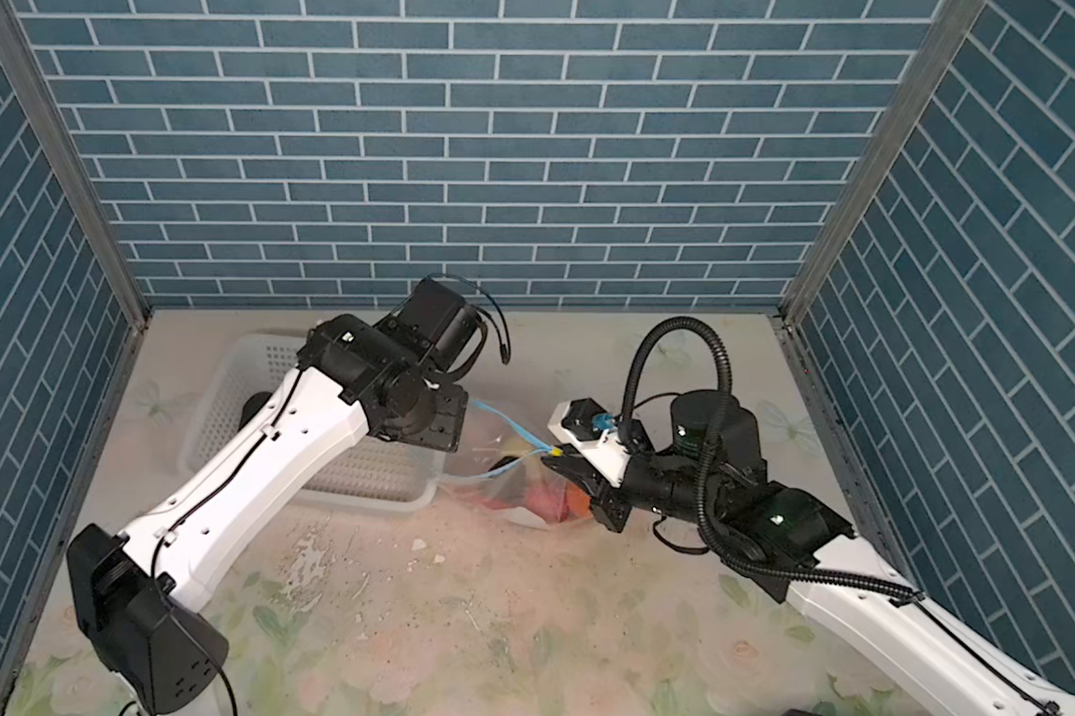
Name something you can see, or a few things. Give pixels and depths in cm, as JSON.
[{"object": "pink toy fruit", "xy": [550, 497], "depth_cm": 79.1}]
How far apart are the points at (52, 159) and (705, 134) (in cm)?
95.1
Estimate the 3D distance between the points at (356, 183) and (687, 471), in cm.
70.0
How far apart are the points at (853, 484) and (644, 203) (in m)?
0.538
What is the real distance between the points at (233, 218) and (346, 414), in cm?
73.2
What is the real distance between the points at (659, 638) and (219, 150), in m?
0.914
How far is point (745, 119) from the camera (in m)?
0.991
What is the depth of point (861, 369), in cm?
108.8
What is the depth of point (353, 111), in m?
0.972
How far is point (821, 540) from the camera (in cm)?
53.6
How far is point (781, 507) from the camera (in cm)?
56.6
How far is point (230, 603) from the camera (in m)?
0.899
